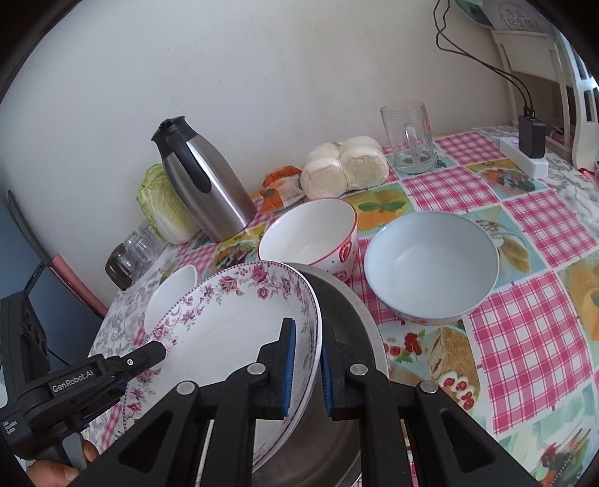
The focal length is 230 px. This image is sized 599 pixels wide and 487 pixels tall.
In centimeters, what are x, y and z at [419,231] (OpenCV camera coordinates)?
(10.9, -3.1, 19.7)

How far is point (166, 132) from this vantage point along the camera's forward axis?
31.4cm

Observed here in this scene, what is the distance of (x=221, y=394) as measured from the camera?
0.226ft

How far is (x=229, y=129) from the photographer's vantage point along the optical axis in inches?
18.78

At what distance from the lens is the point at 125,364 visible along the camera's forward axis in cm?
12.3

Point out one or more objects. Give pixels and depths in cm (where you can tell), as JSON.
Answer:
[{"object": "white squarish bowl", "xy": [172, 295], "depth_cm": 31.5}, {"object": "snack packet", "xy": [281, 187], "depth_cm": 40.6}, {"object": "glass mug", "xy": [407, 138]}, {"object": "power strip", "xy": [524, 157]}, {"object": "steel basin", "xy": [352, 311], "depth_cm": 15.2}, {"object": "steel thermos jug", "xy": [206, 180], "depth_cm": 33.6}]

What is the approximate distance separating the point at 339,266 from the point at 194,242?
437 mm

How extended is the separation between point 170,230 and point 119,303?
0.320 m

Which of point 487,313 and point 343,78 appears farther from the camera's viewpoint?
point 343,78

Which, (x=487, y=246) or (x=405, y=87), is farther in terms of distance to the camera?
(x=405, y=87)

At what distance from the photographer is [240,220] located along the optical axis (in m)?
0.444

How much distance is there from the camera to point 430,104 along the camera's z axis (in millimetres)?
392

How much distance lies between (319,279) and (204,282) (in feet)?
0.350

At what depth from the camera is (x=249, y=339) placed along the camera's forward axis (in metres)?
0.165

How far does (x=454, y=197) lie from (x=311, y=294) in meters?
0.263

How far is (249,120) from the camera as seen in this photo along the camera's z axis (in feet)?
1.521

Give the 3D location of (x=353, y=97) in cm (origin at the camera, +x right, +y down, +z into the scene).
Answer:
(11.4, -37.9, 41.4)

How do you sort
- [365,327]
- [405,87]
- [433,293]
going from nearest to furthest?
1. [365,327]
2. [433,293]
3. [405,87]
